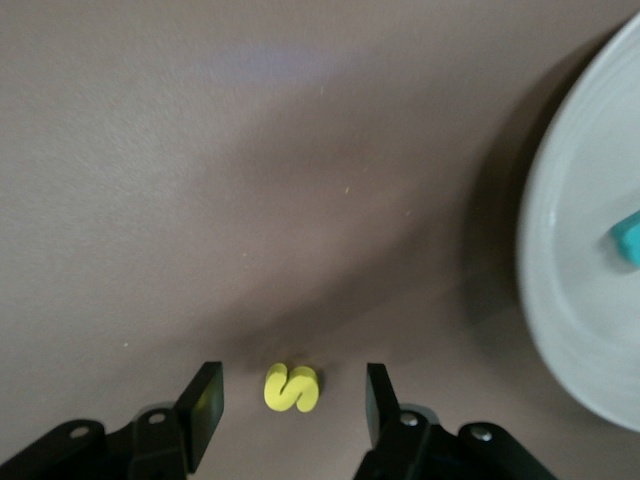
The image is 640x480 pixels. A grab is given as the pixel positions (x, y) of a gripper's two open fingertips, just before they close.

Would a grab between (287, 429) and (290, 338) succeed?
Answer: Yes

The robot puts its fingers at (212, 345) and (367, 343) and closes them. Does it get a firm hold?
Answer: No

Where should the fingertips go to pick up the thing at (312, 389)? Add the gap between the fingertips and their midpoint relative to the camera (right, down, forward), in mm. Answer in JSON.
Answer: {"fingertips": [[289, 423], [293, 346]], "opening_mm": 41, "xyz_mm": [-14, 66, 178]}

